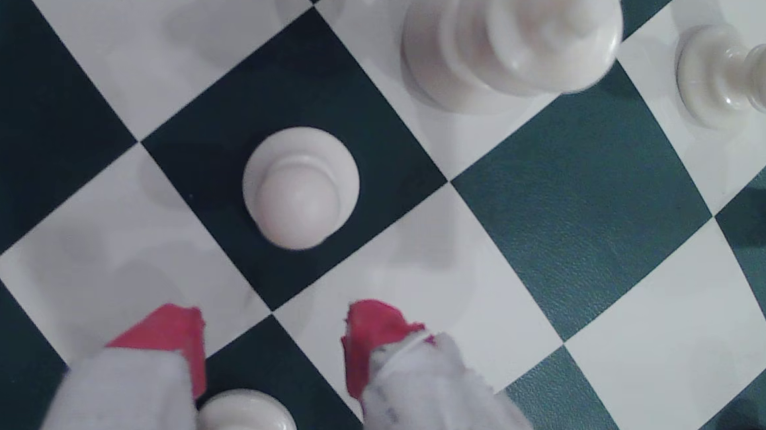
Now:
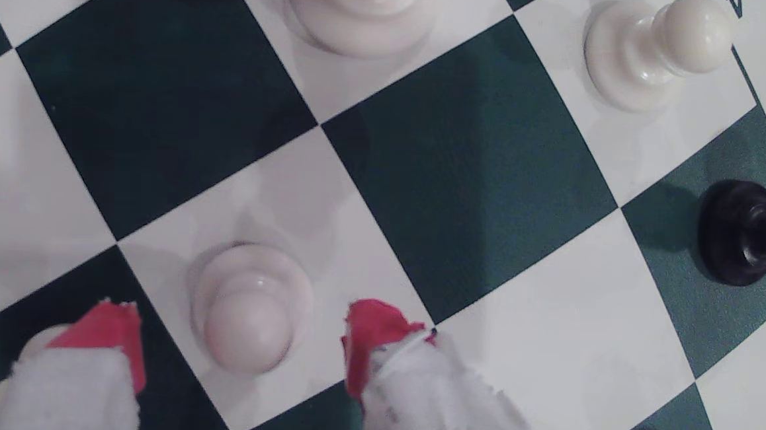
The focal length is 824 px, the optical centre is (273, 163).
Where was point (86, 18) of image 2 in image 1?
[210, 105]
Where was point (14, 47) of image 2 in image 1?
[139, 141]
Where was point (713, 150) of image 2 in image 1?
out of view
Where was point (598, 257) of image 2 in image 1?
[697, 261]
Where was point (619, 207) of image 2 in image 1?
[713, 216]
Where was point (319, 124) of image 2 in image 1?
[449, 181]
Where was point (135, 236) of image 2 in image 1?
[290, 304]
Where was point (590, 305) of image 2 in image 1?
[692, 305]
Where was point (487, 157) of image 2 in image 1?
[599, 190]
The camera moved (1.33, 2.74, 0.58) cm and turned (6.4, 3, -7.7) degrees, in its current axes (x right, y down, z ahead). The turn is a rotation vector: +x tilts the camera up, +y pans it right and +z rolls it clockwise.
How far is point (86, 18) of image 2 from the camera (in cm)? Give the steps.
In image 1: (210, 105)
Lens distortion: small
Without the rotation = (210, 105) rotated by (-6.4, -3, 7.7) degrees = (169, 186)
Shift in y = 186 - 18 = 168 px
Pixels from centre = 186 - 163 = 23 px
Depth = (focal length * move down - pixels from centre * move ahead) / shift = (824 * 2.74 - 23 * 0.58) / 168 = (2257.76 - 13.34) / 168 = 2244.42 / 168 = 13.4 cm
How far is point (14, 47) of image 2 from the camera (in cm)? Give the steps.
In image 1: (139, 141)
Lens distortion: too large to triangulate
Depth by eye ~ 12.9 cm
